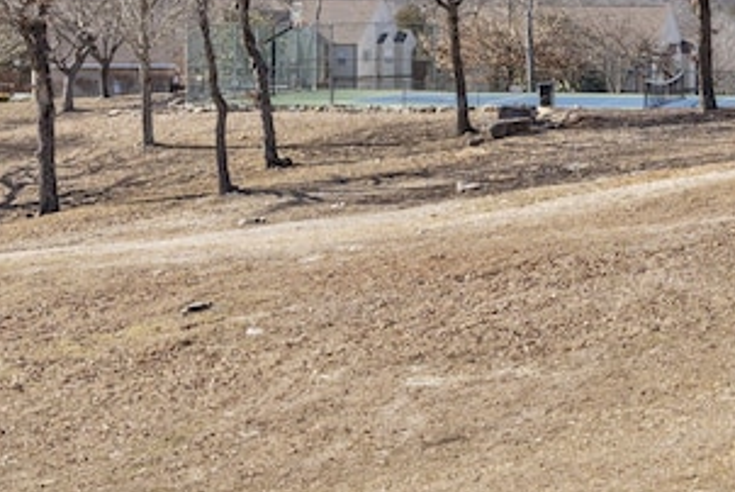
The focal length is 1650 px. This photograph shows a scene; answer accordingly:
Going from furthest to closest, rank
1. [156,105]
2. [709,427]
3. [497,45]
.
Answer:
[497,45], [156,105], [709,427]

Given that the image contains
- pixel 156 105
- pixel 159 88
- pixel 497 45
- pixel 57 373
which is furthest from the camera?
pixel 159 88

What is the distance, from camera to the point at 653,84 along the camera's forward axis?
5659 cm

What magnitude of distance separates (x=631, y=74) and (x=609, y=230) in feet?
146

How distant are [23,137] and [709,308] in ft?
116

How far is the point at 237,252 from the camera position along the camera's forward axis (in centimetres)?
2217

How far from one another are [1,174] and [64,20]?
550 cm

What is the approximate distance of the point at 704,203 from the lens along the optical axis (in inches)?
823

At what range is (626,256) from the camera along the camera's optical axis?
17672mm

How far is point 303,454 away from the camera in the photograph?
43.4ft

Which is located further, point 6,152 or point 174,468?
point 6,152

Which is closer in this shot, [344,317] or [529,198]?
[344,317]

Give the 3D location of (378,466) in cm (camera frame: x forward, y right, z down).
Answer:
(1255, 9, 166)

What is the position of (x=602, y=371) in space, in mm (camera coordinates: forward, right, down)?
(14174, 2025, 1081)

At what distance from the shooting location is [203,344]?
17.0 meters

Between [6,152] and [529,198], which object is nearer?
[529,198]

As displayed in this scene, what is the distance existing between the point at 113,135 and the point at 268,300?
28042 millimetres

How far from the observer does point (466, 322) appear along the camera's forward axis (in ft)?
53.3

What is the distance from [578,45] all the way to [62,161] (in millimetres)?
29613

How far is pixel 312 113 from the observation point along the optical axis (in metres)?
45.2

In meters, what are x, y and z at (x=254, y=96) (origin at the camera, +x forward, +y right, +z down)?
(49.76, -3.40, -4.51)

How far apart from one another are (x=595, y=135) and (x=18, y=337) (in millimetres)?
18295

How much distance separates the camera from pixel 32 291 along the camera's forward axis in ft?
69.4
